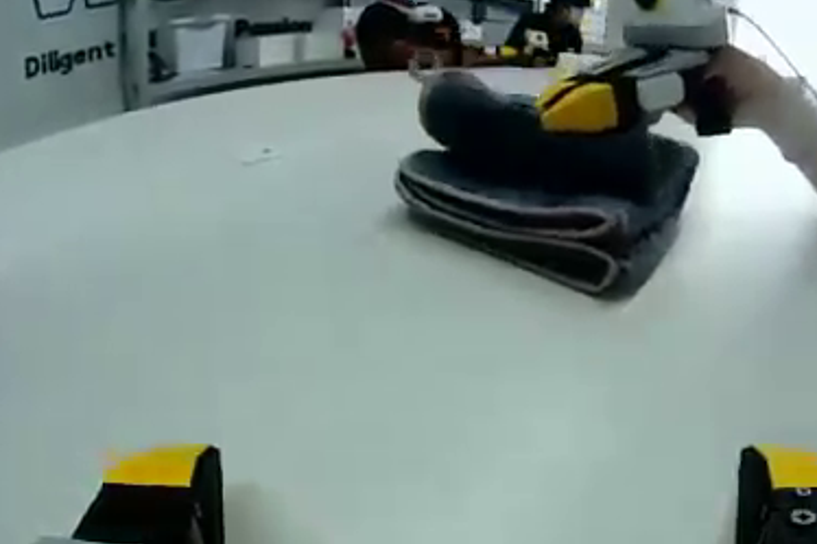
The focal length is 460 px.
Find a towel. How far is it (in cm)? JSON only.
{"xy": [579, 208], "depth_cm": 23.0}
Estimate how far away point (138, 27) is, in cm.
134.8
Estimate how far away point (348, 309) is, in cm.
21.0
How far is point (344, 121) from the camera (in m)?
0.590
